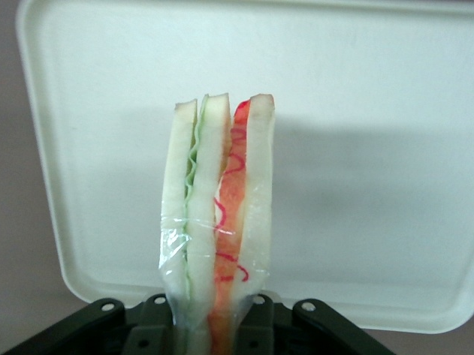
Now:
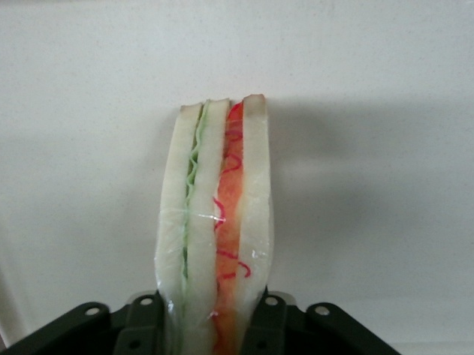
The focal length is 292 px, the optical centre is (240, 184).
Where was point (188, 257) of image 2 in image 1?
moved
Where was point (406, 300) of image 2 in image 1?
[380, 271]
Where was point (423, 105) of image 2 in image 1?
[410, 120]
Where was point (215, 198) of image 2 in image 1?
moved
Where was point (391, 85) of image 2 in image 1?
[389, 102]
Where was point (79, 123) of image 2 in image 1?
[154, 99]
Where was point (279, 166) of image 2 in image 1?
[299, 152]
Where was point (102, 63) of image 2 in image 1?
[181, 57]
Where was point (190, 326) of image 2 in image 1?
moved
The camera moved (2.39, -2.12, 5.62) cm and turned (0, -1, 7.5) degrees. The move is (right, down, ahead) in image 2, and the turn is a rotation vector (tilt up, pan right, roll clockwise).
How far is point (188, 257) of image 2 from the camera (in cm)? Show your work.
Match in image 1: it moved, so can't triangulate
Depth ≈ 11.3 cm
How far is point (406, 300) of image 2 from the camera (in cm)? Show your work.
Match in image 1: (380, 271)
Lens distortion: small
Corrected for the turn = (380, 271) rotated by (0, 1, -7.5) degrees = (397, 252)
Parallax in y = 252 - 300 = -48 px
Pixels from centre = 252 - 184 = 68 px
Depth = (focal length * move down - pixels from centre * move ahead) / parallax = (292 * (-2.12) - 68 * 5.62) / (-48) = (-619.04 - 382.16) / (-48) = -1001.2 / (-48) = 20.9 cm
